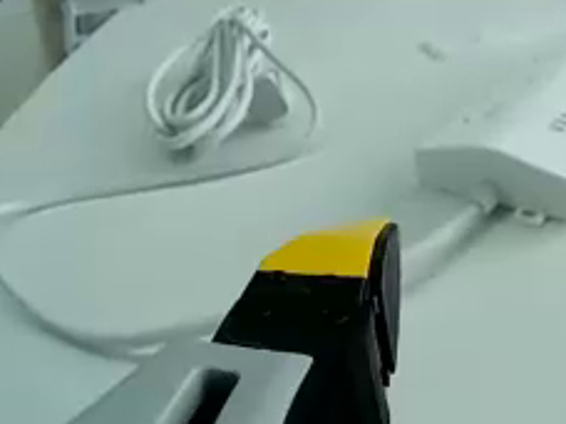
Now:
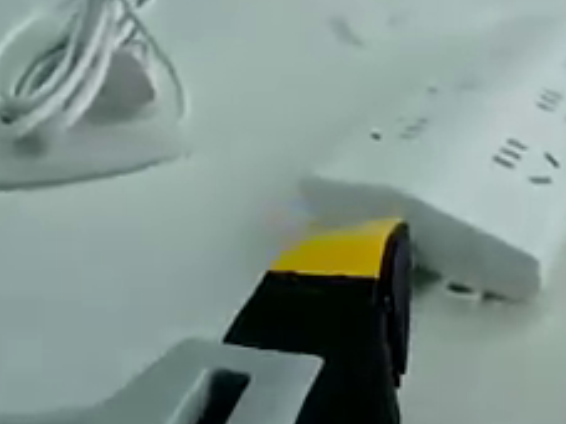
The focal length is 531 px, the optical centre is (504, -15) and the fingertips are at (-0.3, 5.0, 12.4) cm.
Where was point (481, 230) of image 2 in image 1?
[545, 171]
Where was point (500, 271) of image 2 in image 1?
[556, 200]
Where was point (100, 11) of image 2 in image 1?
[234, 47]
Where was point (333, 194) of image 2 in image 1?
[437, 159]
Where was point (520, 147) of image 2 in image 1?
out of view
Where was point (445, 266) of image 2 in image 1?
[519, 198]
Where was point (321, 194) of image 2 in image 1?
[428, 161]
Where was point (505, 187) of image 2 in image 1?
[557, 144]
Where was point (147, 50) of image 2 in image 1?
[280, 76]
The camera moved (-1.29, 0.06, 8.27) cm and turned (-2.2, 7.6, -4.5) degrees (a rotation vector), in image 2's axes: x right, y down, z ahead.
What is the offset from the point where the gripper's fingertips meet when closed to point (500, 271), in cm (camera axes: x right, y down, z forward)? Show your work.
Match in image 1: (556, 200)
Lens distortion: too large to triangulate
Estimated depth ≈ 14.4 cm
Right of the camera ≈ -0.1 cm
Down from the camera ≈ 8.6 cm
Offset = (right, down, depth) - fingertips = (-0.1, 8.6, 14.4) - (-0.3, 5.0, 12.4) = (0.2, 3.6, 2.0) cm
Would the fingertips close on that exact spot? no
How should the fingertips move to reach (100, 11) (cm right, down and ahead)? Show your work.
Match in image 1: (234, 47)
Lens distortion: too large to triangulate
Estimated depth ≈ 23.9 cm
Right of the camera ≈ -23.2 cm
Down from the camera ≈ 1.4 cm
Offset = (right, down, depth) - fingertips = (-23.2, 1.4, 23.9) - (-0.3, 5.0, 12.4) = (-22.9, -3.6, 11.5) cm
Would the fingertips close on that exact spot? no
